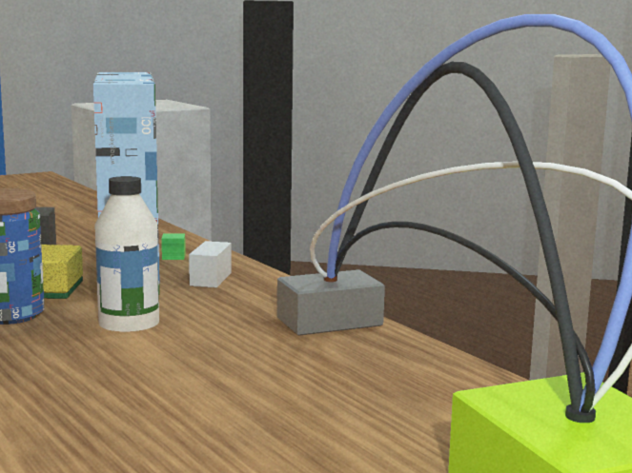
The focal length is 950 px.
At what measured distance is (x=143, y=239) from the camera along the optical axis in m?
0.88

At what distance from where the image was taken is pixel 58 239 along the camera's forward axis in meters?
1.24

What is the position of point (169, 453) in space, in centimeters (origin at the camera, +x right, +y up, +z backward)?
(-10.0, -14.8, -64.7)

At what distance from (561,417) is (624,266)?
9.8cm

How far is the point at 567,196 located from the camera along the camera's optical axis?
8.808ft

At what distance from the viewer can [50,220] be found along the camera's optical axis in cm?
114.1

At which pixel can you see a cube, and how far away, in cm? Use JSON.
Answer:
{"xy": [173, 246], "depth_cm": 114.1}

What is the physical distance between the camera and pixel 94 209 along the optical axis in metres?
1.42

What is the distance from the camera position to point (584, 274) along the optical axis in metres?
2.79

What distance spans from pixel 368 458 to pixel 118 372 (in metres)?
0.25

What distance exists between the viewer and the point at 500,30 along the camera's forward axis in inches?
25.34

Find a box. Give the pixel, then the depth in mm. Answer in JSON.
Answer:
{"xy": [210, 264], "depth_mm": 1028}

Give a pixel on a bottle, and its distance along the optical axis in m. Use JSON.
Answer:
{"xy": [127, 259], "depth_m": 0.873}

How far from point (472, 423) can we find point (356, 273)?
0.36 metres

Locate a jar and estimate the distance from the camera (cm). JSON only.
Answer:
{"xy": [5, 256], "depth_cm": 88.1}

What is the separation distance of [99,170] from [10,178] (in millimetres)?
773

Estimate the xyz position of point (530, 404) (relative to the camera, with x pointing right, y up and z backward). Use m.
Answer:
(0.132, -0.104, -0.590)

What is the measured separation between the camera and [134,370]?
793 millimetres
